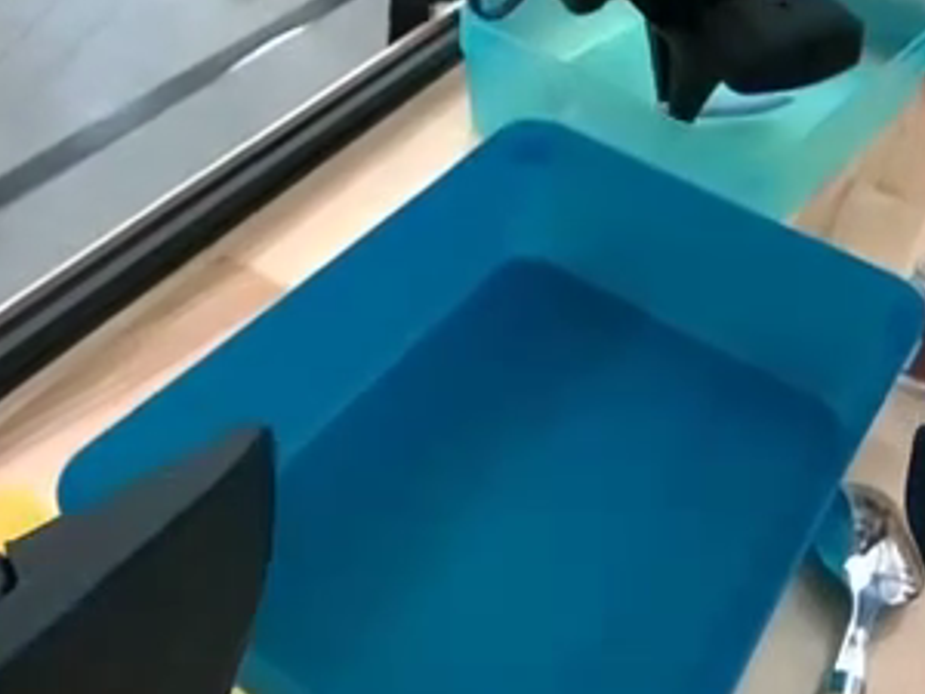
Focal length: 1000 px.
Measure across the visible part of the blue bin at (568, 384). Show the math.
True size: about 20.4 cm
Opposite edges: (232, 337), (769, 615)
Size in the image = sqrt((769 - 232)^2 + (615 - 337)^2) = 605 px
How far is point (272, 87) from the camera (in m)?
2.209
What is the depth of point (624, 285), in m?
0.446
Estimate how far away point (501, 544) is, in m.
0.353
